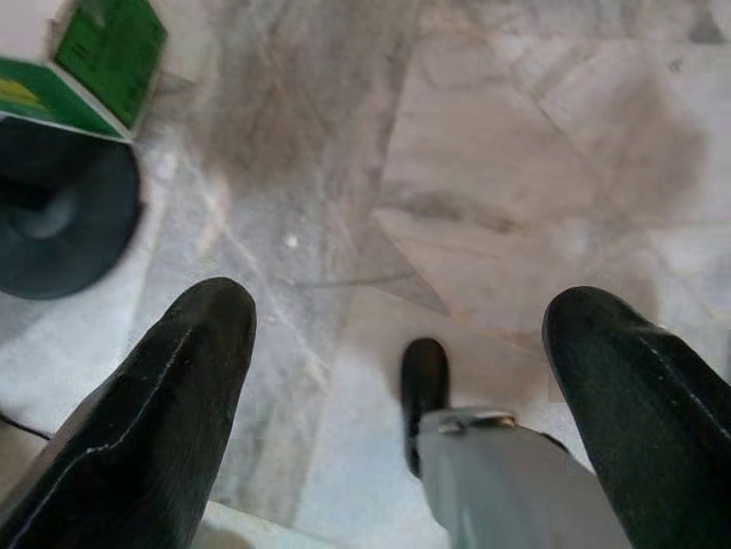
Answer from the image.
What's the range from the camera to the point at 404,342? [centimetres]
Answer: 67.5 centimetres
What's the range from the camera to the point at 291,442? [centimetres]
Answer: 67.0 centimetres
What's the range from the camera to the point at 607,484? [centimetres]
Answer: 8.1 centimetres
